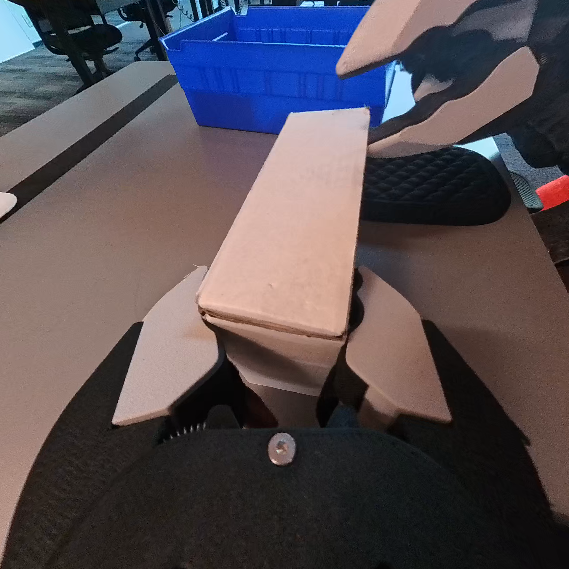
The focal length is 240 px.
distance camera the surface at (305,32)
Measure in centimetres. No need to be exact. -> The camera is separated from the surface at (305,32) by 40 centimetres.
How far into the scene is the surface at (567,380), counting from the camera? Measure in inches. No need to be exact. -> The z-distance from the camera to the surface at (567,380) is 6 inches.
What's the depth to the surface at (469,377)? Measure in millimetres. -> The camera is separated from the surface at (469,377) by 68 millimetres.
